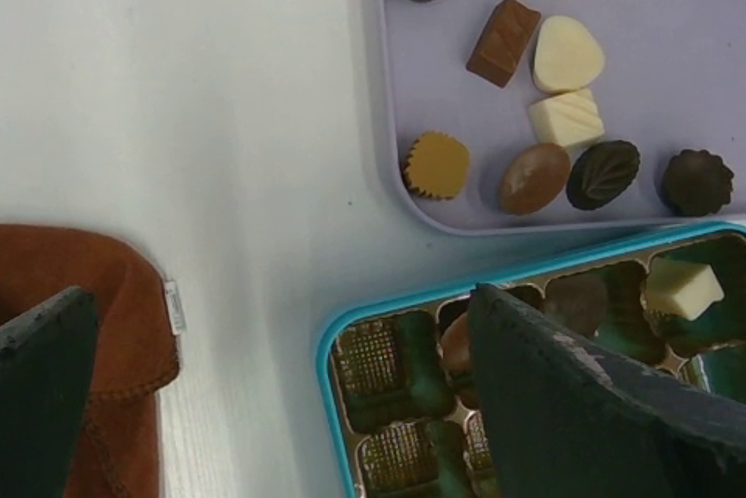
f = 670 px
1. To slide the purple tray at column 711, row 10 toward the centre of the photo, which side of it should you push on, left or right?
right
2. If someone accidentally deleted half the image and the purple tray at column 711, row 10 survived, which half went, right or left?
left
